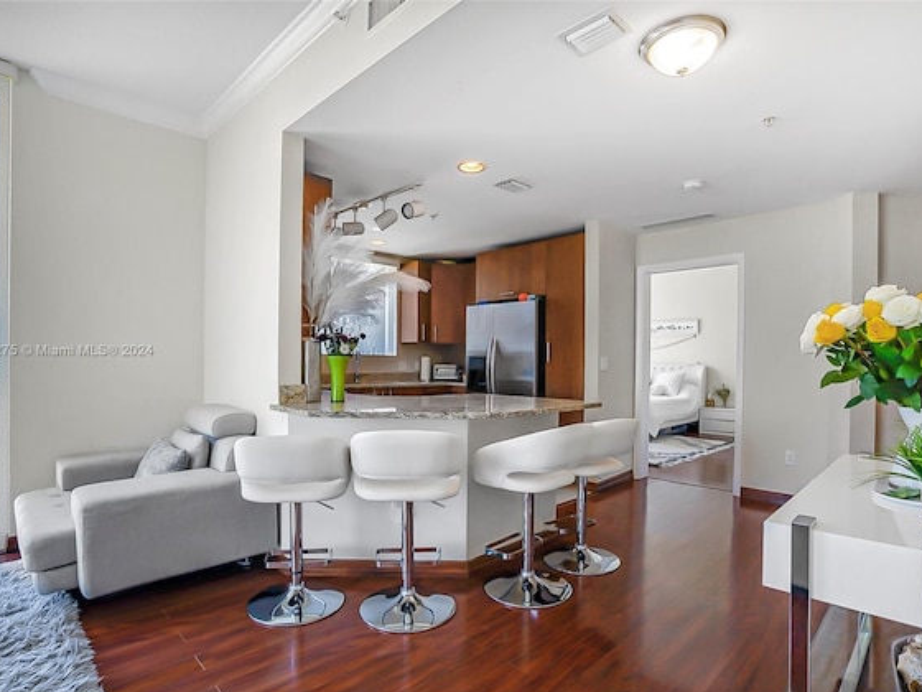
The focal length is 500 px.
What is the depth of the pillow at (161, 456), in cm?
285.7
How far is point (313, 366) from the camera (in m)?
2.91
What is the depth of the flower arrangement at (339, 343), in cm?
287.5
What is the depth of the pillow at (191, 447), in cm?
295.4
